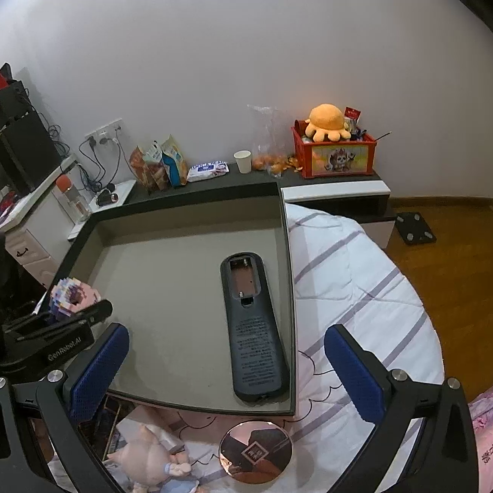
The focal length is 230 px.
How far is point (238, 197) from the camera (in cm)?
27.6
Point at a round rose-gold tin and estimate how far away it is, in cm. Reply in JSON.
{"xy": [255, 451], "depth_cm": 10.6}
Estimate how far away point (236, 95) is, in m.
0.828
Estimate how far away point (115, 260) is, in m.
0.319
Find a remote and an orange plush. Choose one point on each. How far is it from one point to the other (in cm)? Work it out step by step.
Remote: pixel (251, 330), depth: about 19.6 cm
Orange plush: pixel (327, 121), depth: about 72.3 cm
Gap across the image: about 70.2 cm
Depth gap = 72.3 - 19.6 = 52.7 cm
Straight-line distance = sqrt(gap across the image^2 + depth gap^2) = sqrt(70.2^2 + 52.7^2) = 87.8 cm
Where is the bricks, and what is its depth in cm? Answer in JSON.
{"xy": [72, 294], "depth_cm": 20.2}
